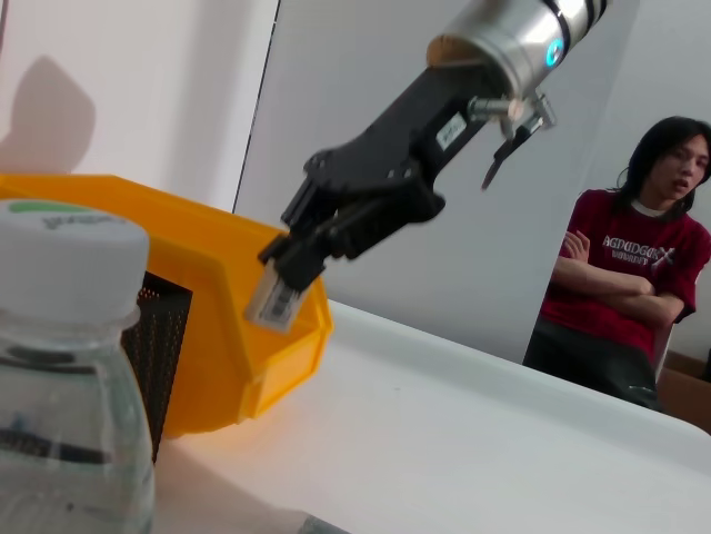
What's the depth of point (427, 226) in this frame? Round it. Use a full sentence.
Seen from the camera, point (427, 226) lies at a depth of 0.81 metres.

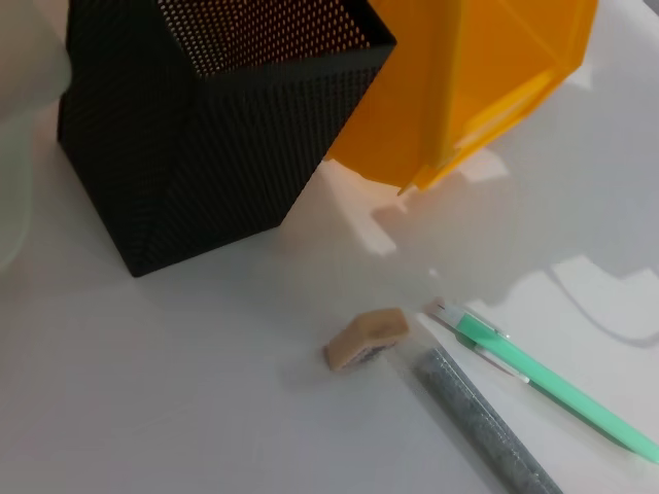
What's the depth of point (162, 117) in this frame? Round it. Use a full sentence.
Seen from the camera, point (162, 117) lies at a depth of 0.18 metres.

